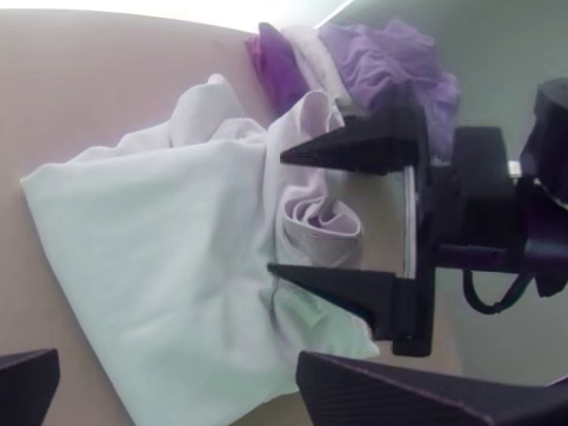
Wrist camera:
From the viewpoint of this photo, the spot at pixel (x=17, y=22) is twenty-seven centimetres away.
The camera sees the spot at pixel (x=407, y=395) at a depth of seven centimetres.
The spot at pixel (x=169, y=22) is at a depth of forty-four centimetres.
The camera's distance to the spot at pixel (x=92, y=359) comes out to twenty-one centimetres.
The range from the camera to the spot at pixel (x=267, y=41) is fifty-three centimetres.
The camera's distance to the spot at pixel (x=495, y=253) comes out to twenty-two centimetres.
